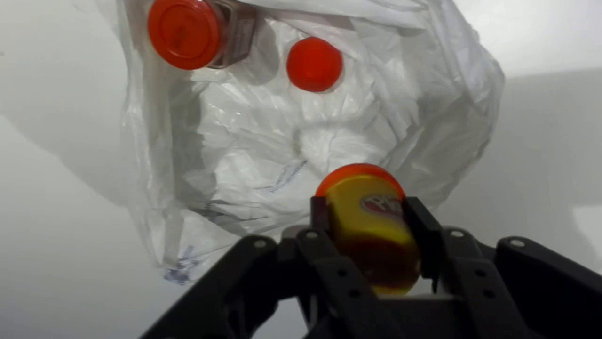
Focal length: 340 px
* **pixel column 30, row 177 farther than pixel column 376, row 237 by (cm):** 25
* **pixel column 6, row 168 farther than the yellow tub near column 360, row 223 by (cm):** 24
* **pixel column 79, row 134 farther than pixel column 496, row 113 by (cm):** 12
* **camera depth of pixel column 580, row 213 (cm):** 35
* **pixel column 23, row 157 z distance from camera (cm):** 37
